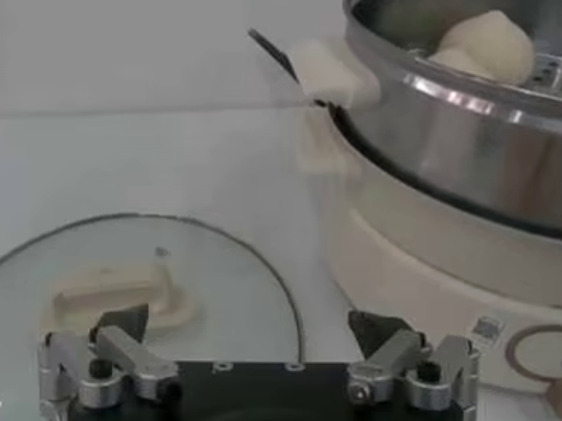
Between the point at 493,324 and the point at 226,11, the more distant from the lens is the point at 226,11.
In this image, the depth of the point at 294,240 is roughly 49 cm.
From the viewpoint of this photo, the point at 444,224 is 32 cm away.
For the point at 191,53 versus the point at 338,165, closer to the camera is the point at 338,165.
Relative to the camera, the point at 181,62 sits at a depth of 62 cm.
